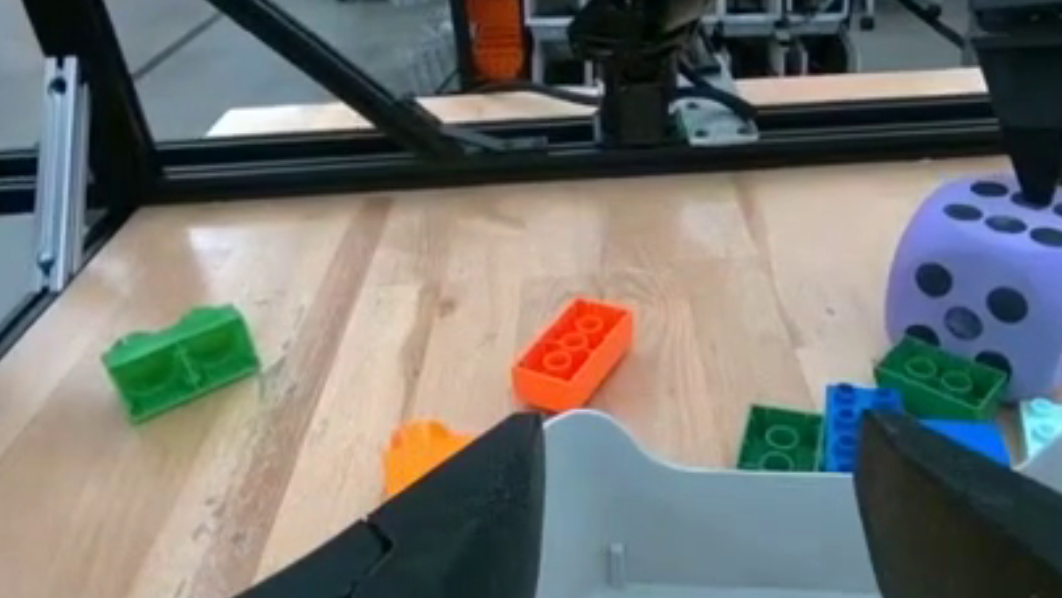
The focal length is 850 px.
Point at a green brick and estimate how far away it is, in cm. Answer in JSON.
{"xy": [171, 363], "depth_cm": 40.3}
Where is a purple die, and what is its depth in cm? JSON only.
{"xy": [1005, 266], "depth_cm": 35.3}
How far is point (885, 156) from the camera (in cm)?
60.4
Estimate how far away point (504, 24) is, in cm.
253.6
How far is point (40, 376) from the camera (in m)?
0.432
